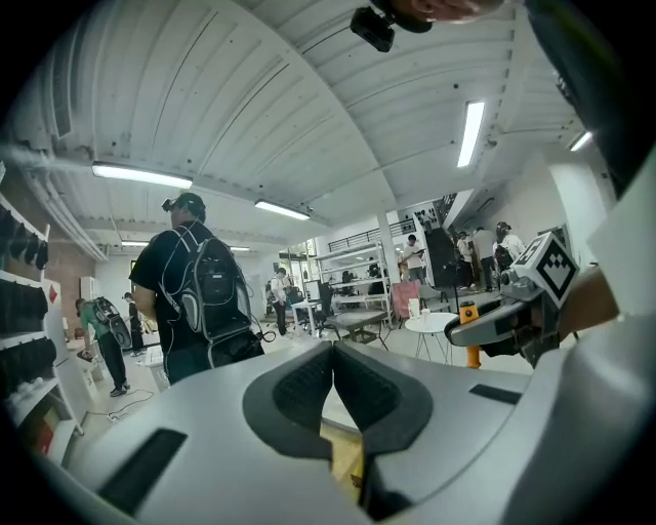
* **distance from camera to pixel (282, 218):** 147.5 inches.
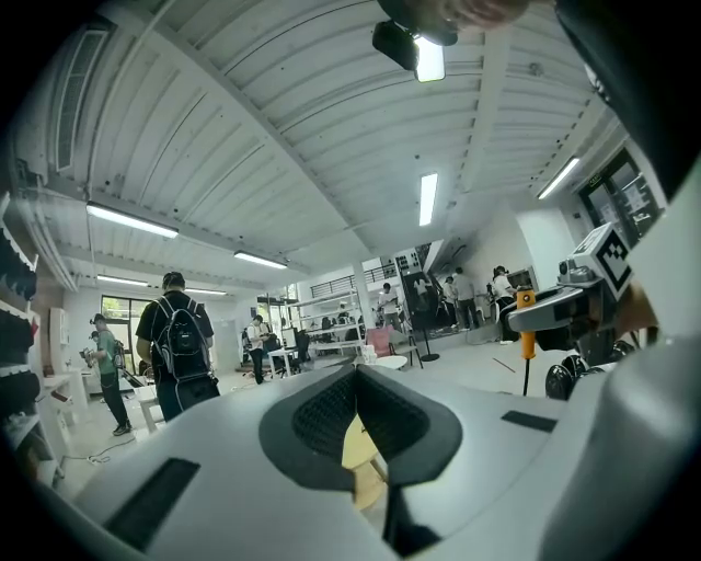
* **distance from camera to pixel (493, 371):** 72.0 inches.
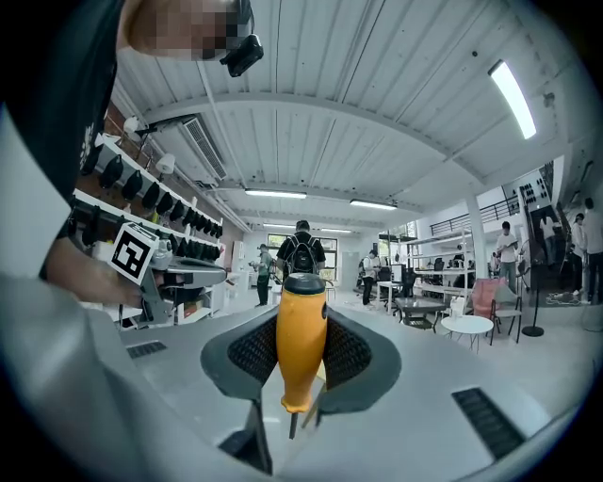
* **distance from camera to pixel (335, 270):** 233.9 inches.
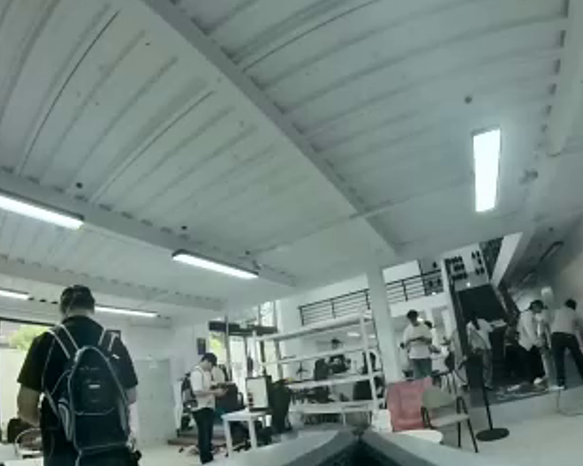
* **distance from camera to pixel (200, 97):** 74.2 inches.
